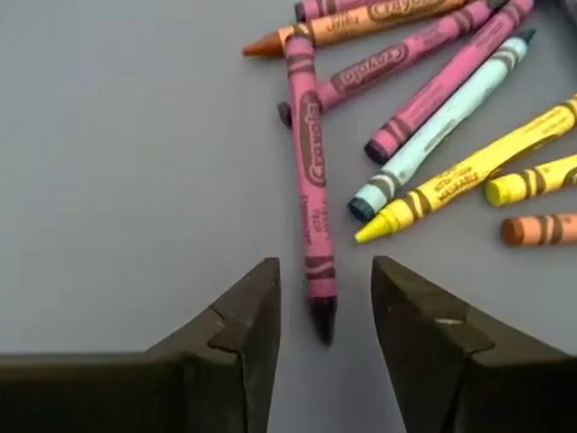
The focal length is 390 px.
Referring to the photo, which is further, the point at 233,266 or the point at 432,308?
the point at 233,266

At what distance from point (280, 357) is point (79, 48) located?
129mm

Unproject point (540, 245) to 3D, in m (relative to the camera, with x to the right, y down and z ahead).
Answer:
(0.076, 0.009, 0.117)

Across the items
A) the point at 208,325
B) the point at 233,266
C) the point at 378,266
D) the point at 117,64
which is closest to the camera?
the point at 208,325

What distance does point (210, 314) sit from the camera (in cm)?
7.4

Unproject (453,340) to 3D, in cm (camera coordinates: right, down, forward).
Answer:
(2.6, 2.0, 6.2)

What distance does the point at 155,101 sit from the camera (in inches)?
5.28

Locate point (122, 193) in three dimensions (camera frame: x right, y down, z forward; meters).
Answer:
(-0.054, -0.008, 0.126)

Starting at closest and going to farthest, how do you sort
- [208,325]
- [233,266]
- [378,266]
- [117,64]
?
1. [208,325]
2. [378,266]
3. [233,266]
4. [117,64]

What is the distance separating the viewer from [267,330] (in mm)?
81

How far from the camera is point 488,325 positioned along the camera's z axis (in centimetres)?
6.6

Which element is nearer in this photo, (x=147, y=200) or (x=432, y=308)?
(x=432, y=308)

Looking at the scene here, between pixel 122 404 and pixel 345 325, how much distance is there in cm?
8.5

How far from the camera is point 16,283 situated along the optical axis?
0.391ft

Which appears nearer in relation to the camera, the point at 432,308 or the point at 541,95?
the point at 432,308

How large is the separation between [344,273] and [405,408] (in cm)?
4.2

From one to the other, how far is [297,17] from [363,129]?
0.048 m

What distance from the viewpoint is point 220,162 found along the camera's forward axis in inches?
5.01

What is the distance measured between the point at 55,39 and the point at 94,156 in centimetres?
5.2

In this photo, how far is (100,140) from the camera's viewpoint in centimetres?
13.1

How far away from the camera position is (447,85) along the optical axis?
12.5 cm

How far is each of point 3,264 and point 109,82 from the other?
0.069m

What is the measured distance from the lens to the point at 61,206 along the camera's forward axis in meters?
0.125
